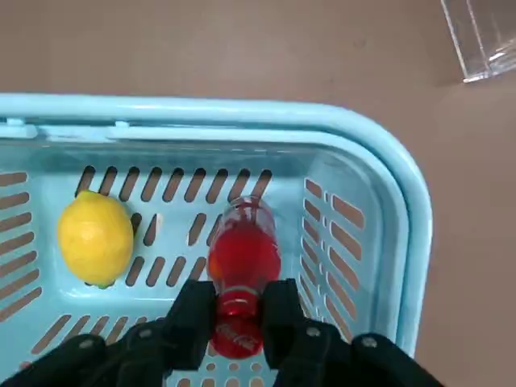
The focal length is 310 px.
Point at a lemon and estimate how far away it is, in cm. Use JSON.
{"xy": [95, 237], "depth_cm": 26.2}
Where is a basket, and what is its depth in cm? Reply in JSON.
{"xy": [243, 110], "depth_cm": 12.6}
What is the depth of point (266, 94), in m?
0.30
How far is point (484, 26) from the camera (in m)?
0.29
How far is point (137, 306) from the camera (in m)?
0.33
